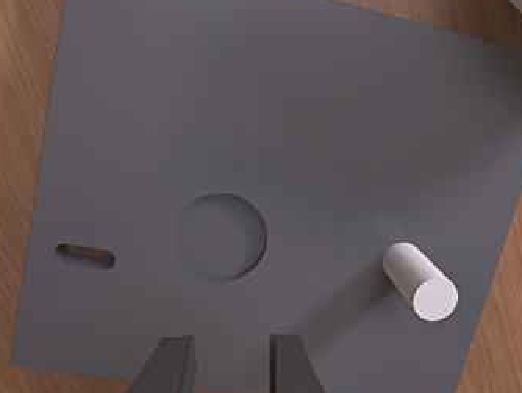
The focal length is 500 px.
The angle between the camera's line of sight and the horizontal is 73°.
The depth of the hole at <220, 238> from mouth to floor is 0.2 inches.
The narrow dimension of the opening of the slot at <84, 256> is 0.4 inches.
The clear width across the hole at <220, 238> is 1.7 inches.
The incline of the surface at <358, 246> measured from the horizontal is 0°.
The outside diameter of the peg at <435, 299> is 0.7 inches.
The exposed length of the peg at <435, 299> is 1.5 inches.
